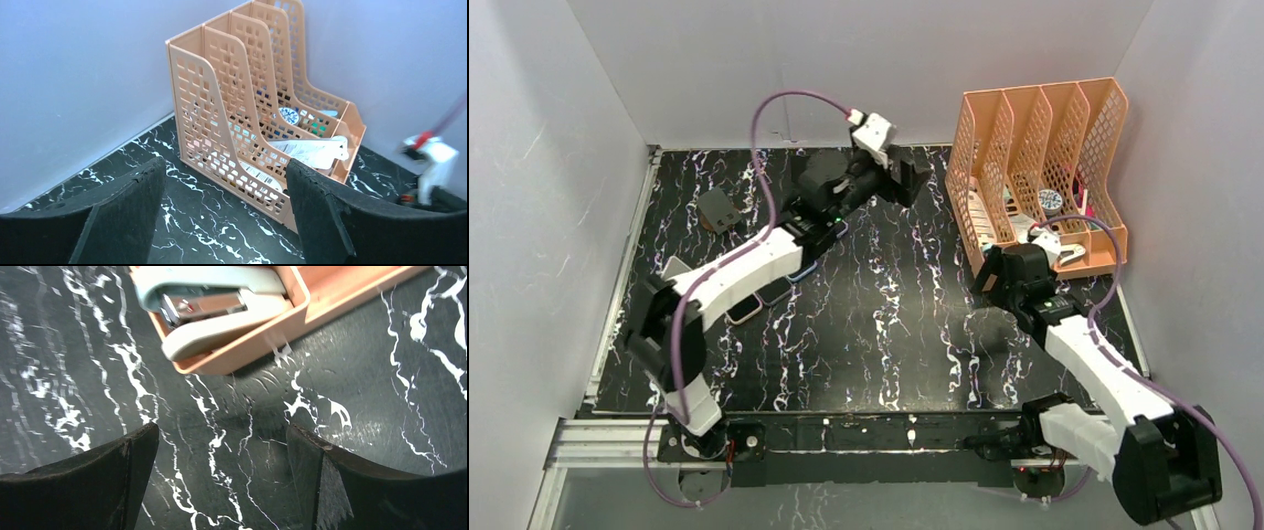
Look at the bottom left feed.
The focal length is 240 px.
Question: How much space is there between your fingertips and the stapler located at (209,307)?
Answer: Approximately 7 centimetres

